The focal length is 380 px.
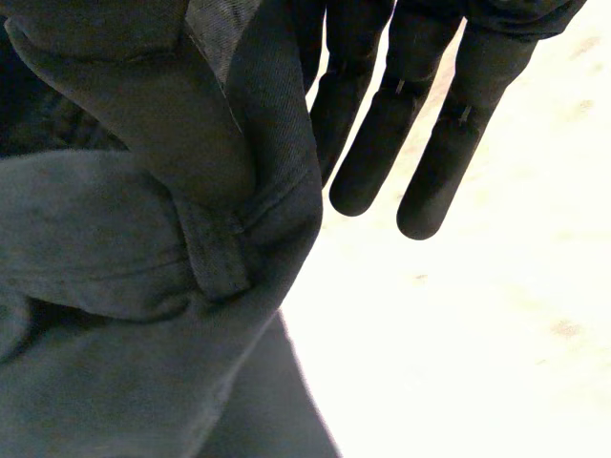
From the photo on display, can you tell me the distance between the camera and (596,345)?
501 mm

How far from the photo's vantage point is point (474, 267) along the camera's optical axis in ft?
1.875

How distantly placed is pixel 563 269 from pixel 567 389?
169 mm

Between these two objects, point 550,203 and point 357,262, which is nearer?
point 550,203

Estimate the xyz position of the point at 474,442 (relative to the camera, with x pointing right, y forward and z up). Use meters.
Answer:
(0.268, 0.581, -0.338)

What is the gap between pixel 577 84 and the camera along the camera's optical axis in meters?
0.472

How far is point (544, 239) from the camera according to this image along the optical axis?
514 millimetres

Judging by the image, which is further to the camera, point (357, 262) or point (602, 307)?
point (357, 262)

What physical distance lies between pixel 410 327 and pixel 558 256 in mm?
244

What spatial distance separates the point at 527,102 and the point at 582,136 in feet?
0.267

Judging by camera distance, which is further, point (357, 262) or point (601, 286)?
point (357, 262)

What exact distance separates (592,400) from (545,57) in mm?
465

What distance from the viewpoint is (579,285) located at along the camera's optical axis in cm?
50.3

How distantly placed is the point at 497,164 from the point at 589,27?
19.2cm

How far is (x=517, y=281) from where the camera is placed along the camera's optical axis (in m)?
0.543

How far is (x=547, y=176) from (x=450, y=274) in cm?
19.5

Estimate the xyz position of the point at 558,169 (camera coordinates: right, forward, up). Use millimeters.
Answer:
(334, 486, 74)

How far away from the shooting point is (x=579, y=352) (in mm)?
510

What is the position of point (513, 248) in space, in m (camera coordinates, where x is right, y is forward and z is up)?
(0.304, 0.538, -0.033)

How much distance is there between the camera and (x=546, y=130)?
492mm

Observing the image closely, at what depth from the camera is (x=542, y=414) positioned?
1.757 ft
